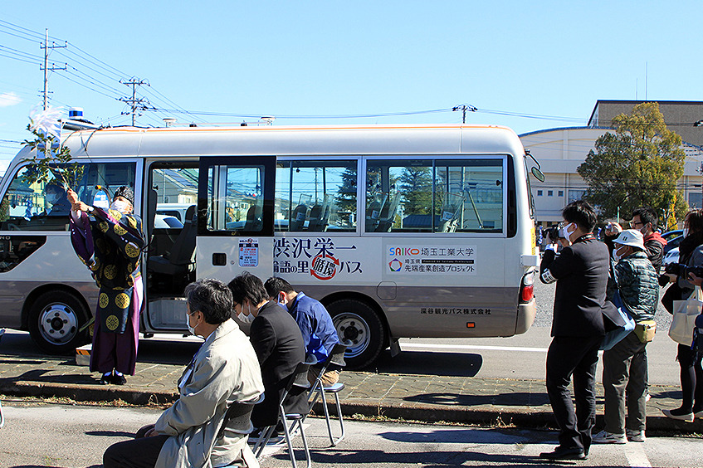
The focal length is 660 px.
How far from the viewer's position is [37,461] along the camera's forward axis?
5.17 m

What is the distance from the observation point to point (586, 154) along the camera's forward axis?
67637 millimetres

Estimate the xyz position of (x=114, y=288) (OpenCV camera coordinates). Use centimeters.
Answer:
(-262, 60, 729)

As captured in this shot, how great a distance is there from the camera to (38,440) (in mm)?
5720

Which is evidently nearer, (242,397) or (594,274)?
(242,397)

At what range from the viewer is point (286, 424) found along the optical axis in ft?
15.5

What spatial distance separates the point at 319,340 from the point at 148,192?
4547mm

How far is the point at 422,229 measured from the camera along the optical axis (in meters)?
8.41

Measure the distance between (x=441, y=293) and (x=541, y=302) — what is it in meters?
9.41

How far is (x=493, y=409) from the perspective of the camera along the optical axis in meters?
6.51

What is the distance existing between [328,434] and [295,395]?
136 centimetres

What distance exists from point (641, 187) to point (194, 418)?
4945 centimetres

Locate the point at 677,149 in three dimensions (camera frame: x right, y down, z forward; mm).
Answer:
(23819, -6155, 49165)

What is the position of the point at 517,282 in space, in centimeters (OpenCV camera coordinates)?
(204, 60, 822)

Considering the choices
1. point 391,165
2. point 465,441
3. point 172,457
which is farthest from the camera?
point 391,165

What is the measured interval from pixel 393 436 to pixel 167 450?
9.99 ft

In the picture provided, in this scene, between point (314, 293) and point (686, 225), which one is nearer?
point (686, 225)

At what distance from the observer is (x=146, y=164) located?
9.06 meters

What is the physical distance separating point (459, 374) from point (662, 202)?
145 ft

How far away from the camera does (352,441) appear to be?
590cm

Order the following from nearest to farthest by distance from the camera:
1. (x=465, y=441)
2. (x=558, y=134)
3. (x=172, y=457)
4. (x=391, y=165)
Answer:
(x=172, y=457)
(x=465, y=441)
(x=391, y=165)
(x=558, y=134)

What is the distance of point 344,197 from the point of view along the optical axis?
861cm
